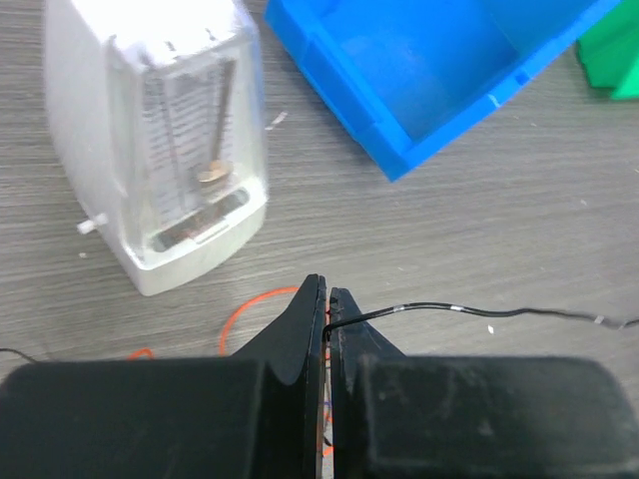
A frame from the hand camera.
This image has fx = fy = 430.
> Under 60cm from the camera, the spot at pixel (161, 292)? Answer yes or no.
yes
> Under 20cm from the camera, the spot at pixel (231, 40)? Answer yes or no.
yes
> Under 20cm from the camera, the spot at pixel (638, 21)? Answer yes or no.
no
> Under 20cm from the camera, the spot at pixel (588, 189)? Answer yes or no.
no
> Under 10cm from the camera, the spot at pixel (33, 238)? Answer yes or no.
no
> Under 40cm from the camera, the spot at pixel (32, 297)? Answer yes or no.
yes
